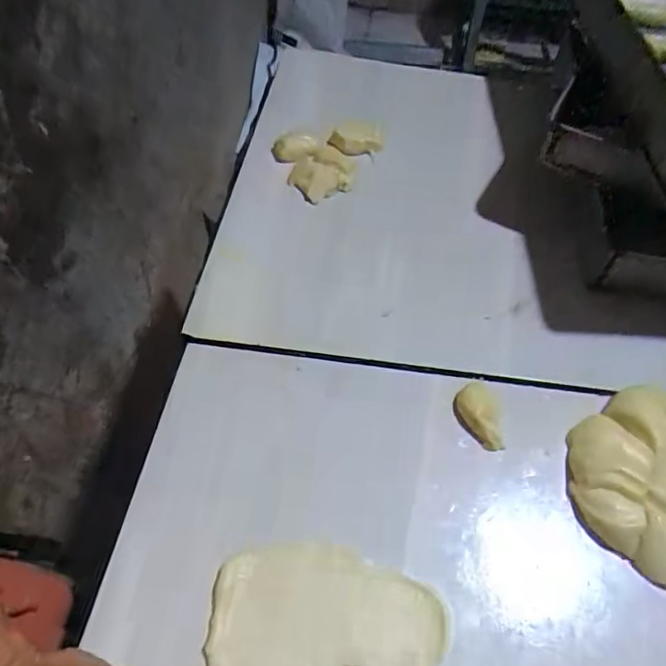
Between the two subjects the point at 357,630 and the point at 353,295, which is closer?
the point at 357,630

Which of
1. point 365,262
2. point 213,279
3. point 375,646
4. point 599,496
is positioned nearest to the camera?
point 375,646

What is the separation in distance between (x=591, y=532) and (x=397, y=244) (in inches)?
10.38

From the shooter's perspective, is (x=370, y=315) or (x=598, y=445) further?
(x=370, y=315)

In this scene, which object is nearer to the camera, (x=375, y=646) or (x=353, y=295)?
(x=375, y=646)

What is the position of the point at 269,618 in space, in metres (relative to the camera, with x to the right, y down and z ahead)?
(-0.040, 0.182, 0.331)

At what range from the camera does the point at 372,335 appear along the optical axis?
20.13 inches

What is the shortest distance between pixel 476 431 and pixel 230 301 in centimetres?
27.7

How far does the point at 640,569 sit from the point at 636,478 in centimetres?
6.2

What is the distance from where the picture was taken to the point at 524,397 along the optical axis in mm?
427

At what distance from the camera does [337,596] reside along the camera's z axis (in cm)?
34.1

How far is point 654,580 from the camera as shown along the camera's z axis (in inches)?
13.66

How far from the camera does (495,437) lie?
1.326 ft

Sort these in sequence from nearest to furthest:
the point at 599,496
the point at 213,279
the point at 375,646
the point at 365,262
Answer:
the point at 375,646, the point at 599,496, the point at 365,262, the point at 213,279

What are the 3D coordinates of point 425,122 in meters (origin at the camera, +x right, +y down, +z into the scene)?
(0.142, -0.321, 0.788)

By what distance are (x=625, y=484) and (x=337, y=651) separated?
0.232 m

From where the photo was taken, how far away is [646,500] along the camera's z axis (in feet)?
1.181

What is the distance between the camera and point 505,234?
0.537 m

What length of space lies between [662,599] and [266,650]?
0.269m

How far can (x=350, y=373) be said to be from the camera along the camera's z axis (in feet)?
1.458

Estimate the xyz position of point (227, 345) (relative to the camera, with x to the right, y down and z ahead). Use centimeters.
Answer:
(-9.0, 1.0, 45.4)

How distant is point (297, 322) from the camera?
0.533 metres

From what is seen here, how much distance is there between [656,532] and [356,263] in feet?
1.018
